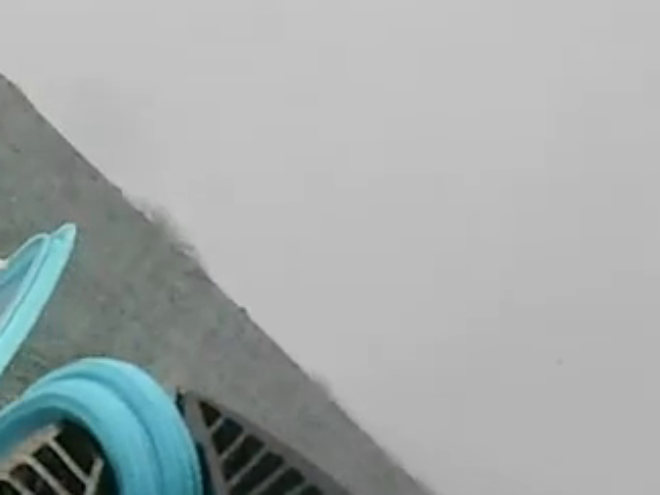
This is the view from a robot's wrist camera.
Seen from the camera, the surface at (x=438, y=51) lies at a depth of 55.3 centimetres.
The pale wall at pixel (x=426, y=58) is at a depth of 55.6 centimetres.
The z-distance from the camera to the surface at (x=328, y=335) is 63.4 centimetres.
